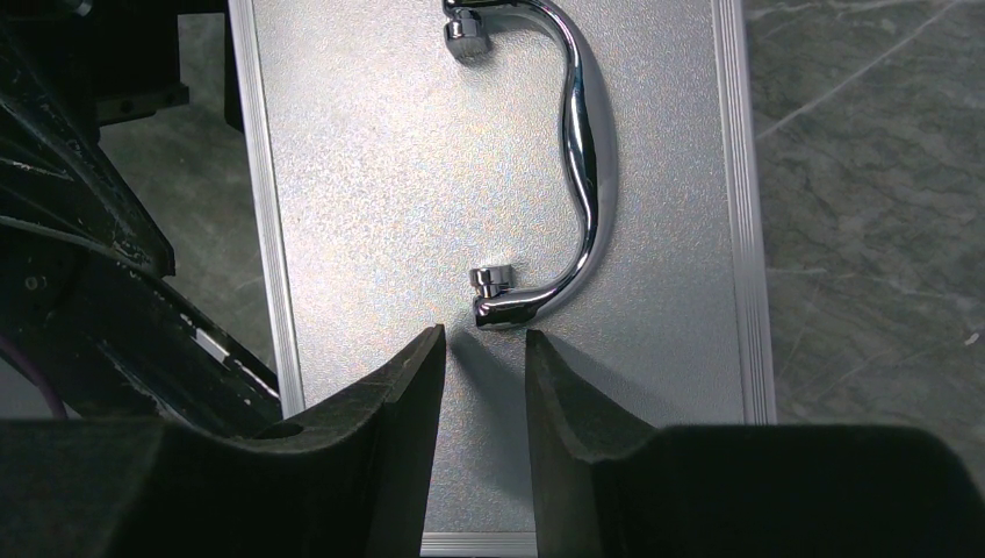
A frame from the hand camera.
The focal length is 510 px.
Query: Given the gripper's current pointing direction, how far ahead of the fingertips is the curved handle located at column 508, row 307?
Result: Roughly 0.6 centimetres.
Query: Relative to my fingertips, how far to the side is the curved handle located at column 508, row 307?
Result: It's 0.8 centimetres right.
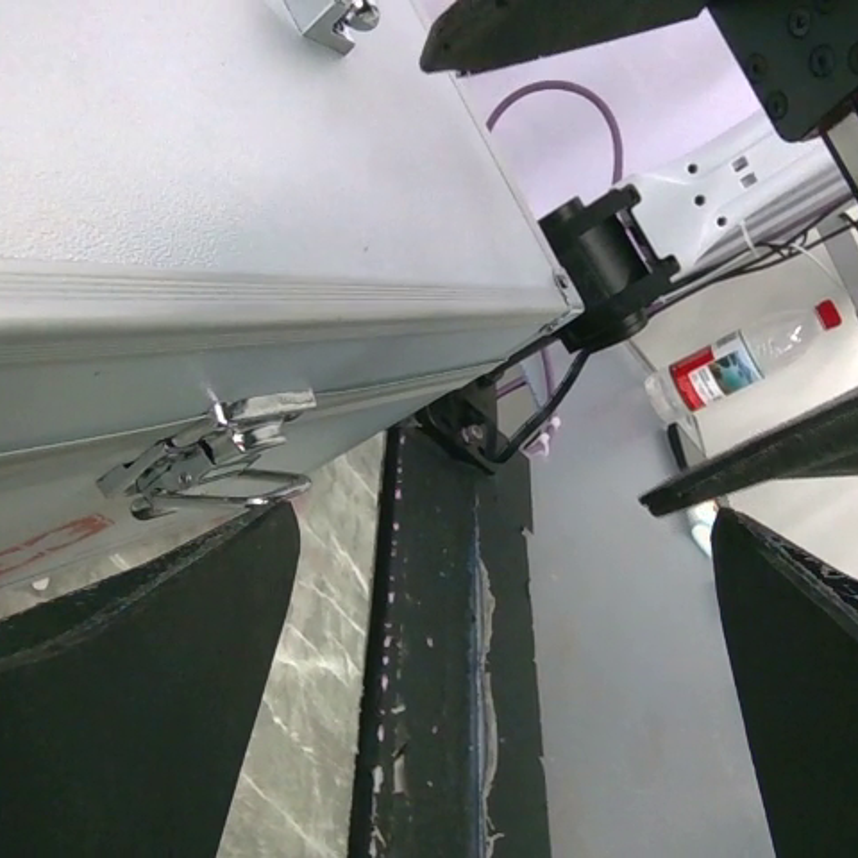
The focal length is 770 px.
Query: Given the gripper's current pointing direction, how far ahead of the fingertips is the latch located at column 210, row 454?
Result: Roughly 0.9 centimetres.
Query: Relative to my fingertips, how far to the side is the latch located at column 210, row 454?
Result: It's 5.6 centimetres left.
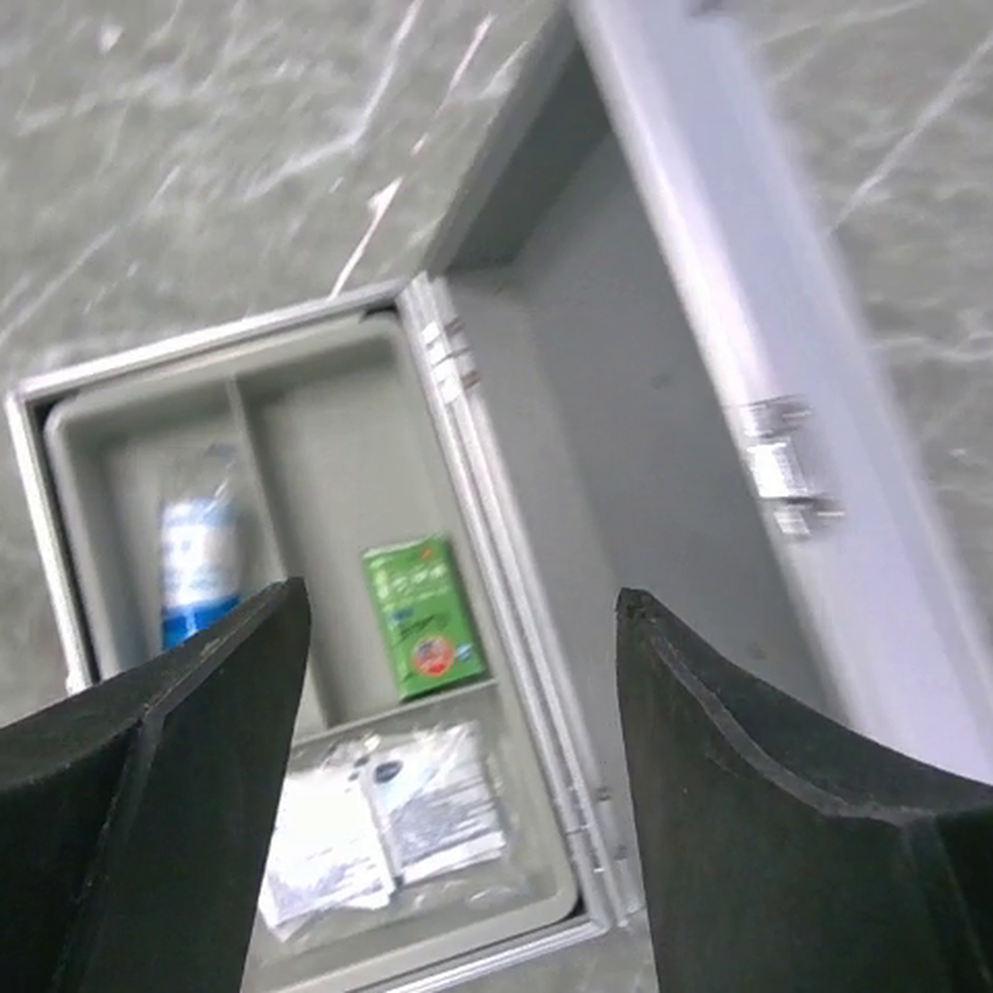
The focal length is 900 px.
Query: Given the gripper's current pointing direction, how far ahead of the fingertips is the small green box located at column 410, row 569?
Result: Roughly 12.2 centimetres.
Query: Relative to my fingertips, how far to the side is the plastic bottle located at column 197, row 516?
Result: It's 10.5 centimetres left.
